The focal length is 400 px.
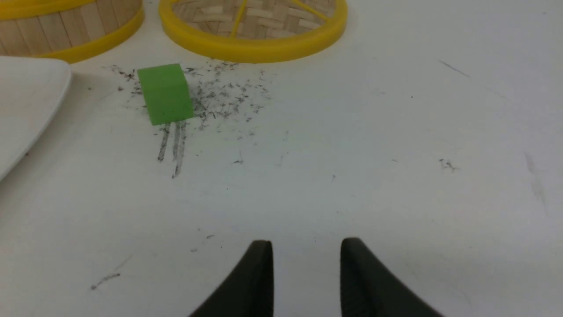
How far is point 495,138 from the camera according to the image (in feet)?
1.122

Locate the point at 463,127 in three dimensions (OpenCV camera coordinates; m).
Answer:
(0.152, -0.033, 0.351)

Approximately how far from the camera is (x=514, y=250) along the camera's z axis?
0.261m

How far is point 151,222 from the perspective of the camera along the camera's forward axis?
26.1 centimetres

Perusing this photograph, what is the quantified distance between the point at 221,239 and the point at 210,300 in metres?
0.174

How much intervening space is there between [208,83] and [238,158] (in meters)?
0.107

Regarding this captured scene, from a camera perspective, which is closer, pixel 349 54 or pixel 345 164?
pixel 345 164

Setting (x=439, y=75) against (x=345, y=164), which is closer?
(x=345, y=164)

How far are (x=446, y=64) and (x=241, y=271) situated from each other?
400 millimetres

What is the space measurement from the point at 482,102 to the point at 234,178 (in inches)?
9.88

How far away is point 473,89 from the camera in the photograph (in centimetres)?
39.6

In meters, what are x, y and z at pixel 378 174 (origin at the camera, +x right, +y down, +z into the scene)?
(0.068, 0.007, 0.304)

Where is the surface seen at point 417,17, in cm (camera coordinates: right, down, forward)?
(16.2, -18.8, 50.8)

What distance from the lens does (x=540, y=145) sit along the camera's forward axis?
33.9 cm

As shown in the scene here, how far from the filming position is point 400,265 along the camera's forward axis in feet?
0.814

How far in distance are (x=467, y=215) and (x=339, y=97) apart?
15.8 centimetres

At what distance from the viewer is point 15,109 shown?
329 millimetres

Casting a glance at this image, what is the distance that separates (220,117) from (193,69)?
0.275ft

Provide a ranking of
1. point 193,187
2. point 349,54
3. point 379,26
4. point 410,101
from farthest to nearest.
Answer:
point 379,26
point 349,54
point 410,101
point 193,187

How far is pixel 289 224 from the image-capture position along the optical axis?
266 mm

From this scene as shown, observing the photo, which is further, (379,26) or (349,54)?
(379,26)

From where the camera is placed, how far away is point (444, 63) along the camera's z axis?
0.429 meters

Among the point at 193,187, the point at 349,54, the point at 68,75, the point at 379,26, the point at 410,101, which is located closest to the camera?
the point at 193,187
